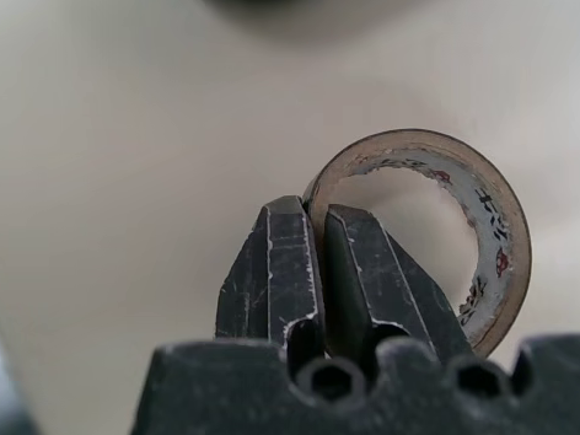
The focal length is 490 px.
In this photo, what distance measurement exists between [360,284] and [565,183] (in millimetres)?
71

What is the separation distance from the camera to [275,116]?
4.45 inches

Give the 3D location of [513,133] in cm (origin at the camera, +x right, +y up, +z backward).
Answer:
(5.3, 2.0, -11.4)

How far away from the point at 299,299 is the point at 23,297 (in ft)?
0.24

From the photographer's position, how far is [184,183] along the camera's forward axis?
0.11 m

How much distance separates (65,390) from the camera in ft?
0.34

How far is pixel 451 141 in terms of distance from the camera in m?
0.11

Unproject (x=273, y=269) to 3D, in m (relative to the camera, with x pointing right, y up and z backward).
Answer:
(-0.002, -0.008, -0.073)

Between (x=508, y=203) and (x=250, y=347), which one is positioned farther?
(x=508, y=203)

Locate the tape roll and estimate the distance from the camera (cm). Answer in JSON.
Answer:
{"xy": [431, 229], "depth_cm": 11.4}

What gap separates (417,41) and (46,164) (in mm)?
94

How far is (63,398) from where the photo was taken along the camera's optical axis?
103mm

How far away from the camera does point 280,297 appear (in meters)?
0.07

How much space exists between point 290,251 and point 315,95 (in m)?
0.05

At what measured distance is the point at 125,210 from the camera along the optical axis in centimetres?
11.0

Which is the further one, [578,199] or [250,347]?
[578,199]

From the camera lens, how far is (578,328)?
10.7 cm
